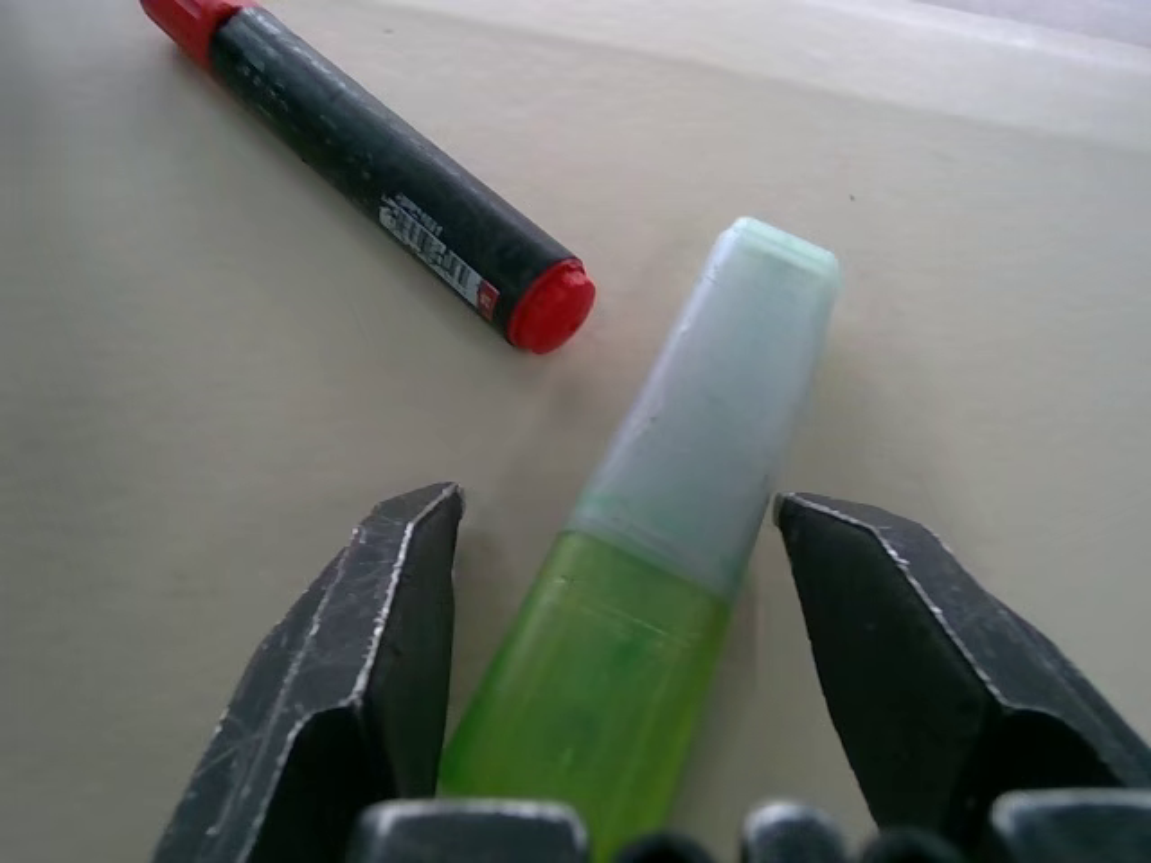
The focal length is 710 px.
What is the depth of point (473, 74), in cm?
15.8
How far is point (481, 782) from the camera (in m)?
0.08
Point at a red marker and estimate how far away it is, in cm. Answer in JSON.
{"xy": [376, 169], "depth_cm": 12.2}
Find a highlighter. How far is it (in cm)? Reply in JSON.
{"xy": [655, 592], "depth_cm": 9.2}
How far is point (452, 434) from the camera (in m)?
0.12
